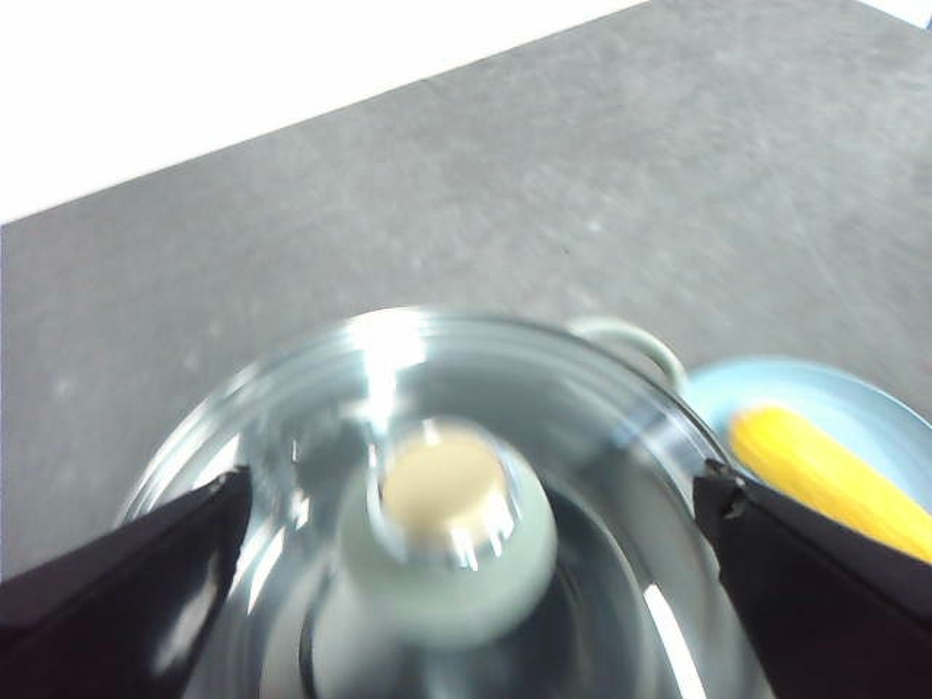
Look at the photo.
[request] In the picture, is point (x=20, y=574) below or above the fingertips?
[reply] Below.
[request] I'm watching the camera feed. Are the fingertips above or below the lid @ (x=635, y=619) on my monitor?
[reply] Above.
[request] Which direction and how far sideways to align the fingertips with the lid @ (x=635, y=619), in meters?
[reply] 0.074 meters to the right.
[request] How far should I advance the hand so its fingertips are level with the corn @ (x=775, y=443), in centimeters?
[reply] 23.4 centimeters.
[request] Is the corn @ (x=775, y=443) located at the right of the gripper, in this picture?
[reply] Yes.
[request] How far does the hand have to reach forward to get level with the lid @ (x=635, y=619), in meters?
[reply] 0.131 meters.
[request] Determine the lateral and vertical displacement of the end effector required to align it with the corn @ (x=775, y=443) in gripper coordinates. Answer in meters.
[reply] 0.177 meters to the right, 0.117 meters down.
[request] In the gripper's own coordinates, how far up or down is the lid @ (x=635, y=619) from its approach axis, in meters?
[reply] 0.154 meters down.
